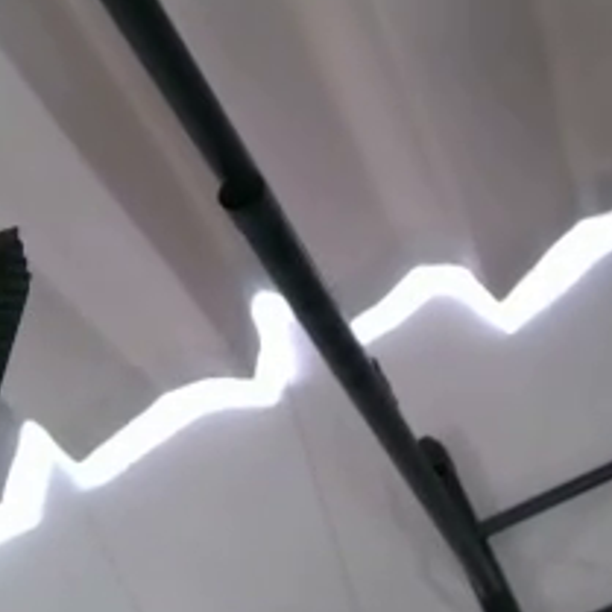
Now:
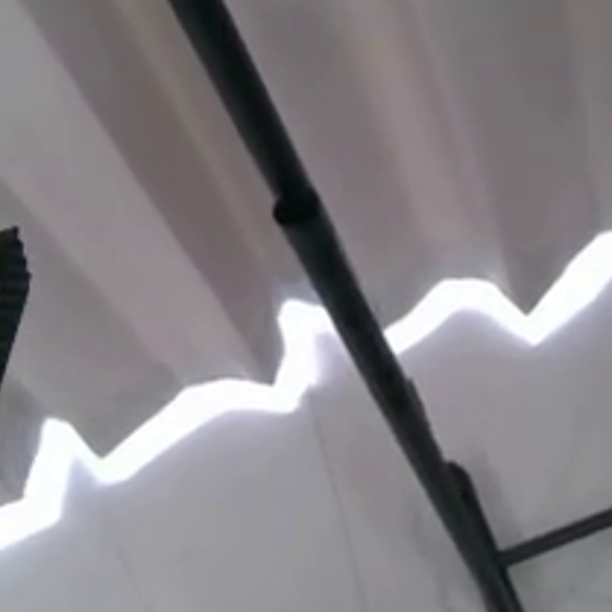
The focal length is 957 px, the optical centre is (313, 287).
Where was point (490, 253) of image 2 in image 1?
[460, 236]
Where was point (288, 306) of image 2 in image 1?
[259, 299]
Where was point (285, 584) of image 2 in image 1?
[271, 569]
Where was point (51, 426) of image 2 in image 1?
[28, 432]
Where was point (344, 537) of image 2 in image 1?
[326, 519]
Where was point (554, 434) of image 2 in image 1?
[529, 406]
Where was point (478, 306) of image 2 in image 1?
[452, 292]
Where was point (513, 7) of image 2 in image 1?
out of view
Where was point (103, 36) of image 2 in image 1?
[55, 34]
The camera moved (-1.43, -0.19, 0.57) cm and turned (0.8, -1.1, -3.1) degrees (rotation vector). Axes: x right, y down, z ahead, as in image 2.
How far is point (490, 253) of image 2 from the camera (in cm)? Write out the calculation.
In image 1: (460, 236)
Lens distortion: small
Without the rotation = (460, 236) rotated by (-0.8, 1.1, 3.1) degrees = (481, 258)
Disparity in x = 481 - 490 = -9 px, too small to triangulate
Estimated depth: about 115.6 cm
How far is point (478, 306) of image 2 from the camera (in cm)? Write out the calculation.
In image 1: (452, 292)
Lens distortion: small
Without the rotation = (452, 292) rotated by (-0.8, 1.1, 3.1) degrees = (470, 313)
Disparity in x = 470 - 478 = -8 px, too small to triangulate
Estimated depth: about 122.9 cm
